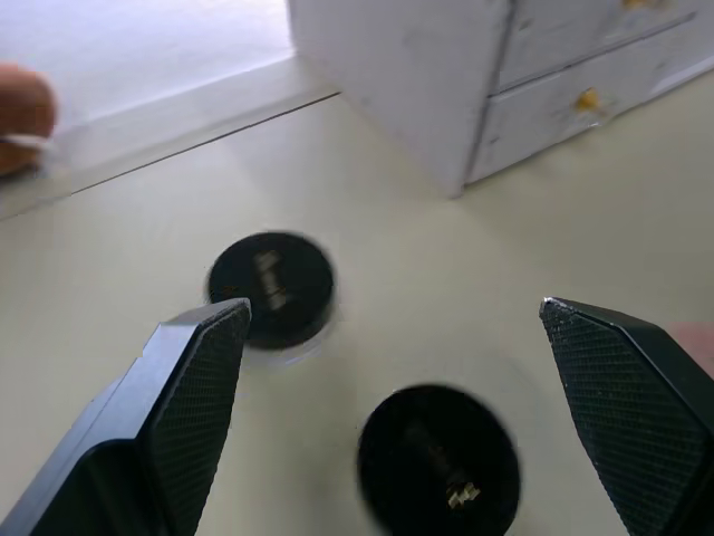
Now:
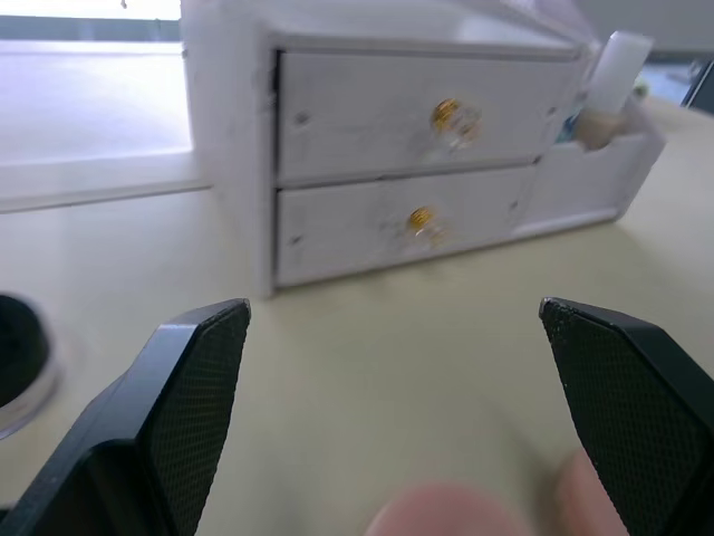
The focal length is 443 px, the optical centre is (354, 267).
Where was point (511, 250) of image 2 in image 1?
[643, 111]
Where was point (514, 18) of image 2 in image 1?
out of view
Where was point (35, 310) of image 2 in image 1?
[307, 243]
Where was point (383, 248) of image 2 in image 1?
[551, 132]
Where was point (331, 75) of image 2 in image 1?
out of view
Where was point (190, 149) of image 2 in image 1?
[292, 52]
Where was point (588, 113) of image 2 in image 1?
out of view
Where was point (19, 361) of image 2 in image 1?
[319, 286]
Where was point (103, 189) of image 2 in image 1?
[241, 113]
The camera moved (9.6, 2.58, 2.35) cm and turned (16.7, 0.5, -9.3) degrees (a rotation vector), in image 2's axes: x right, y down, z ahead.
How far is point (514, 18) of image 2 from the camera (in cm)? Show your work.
Match in image 1: out of view, so can't triangulate
Estimated depth ≈ 24.1 cm
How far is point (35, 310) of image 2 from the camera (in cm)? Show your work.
Match in image 1: (307, 243)
Lens distortion: small
With the camera's turn undone = (307, 243) rotated by (-16.7, -0.5, 9.3) degrees = (296, 366)
Disparity in x = 296 - 35 = 261 px
Pixels from centre = 296 - 354 = -58 px
Depth = (focal length × move right - pixels from centre × move ahead) / disparity = (443 × 9.6 - (-58) × 2.35) / 261 = (4252.8 - (-136.3)) / 261 = 4389.1 / 261 = 16.8 cm
